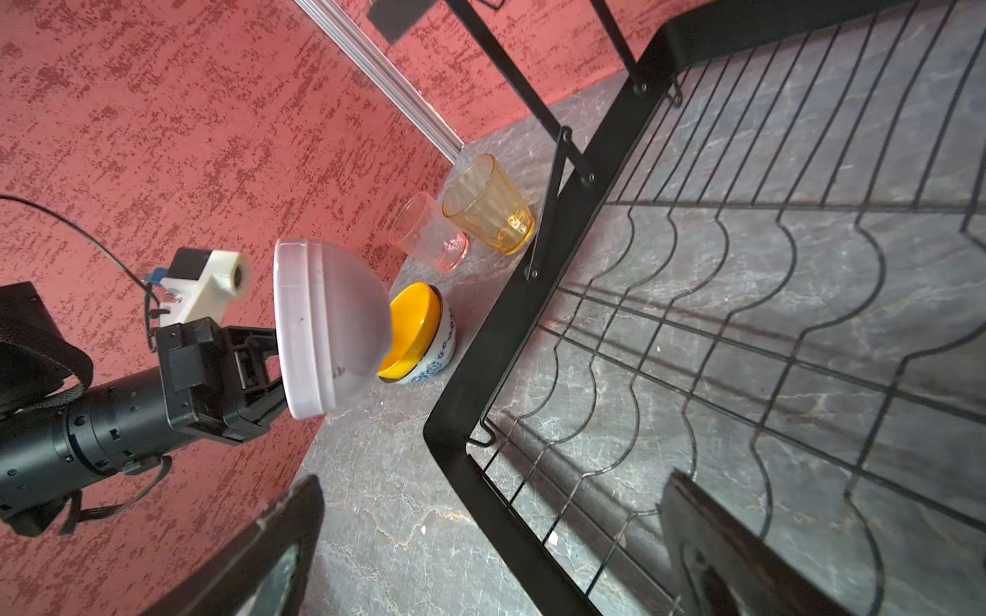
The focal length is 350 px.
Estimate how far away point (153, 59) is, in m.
0.473
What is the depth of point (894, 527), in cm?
14.6
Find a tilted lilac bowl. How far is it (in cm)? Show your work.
Pixel: (342, 320)
Edge pixels: (327, 243), (341, 410)
Apparent span = √((341 - 327)² + (410 - 243)²) = 168 px
Real span ≈ 10.2 cm
Distance = focal length × real span / apparent span = 350 × 10.2 / 168 = 21.2 cm
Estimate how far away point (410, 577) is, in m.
0.311
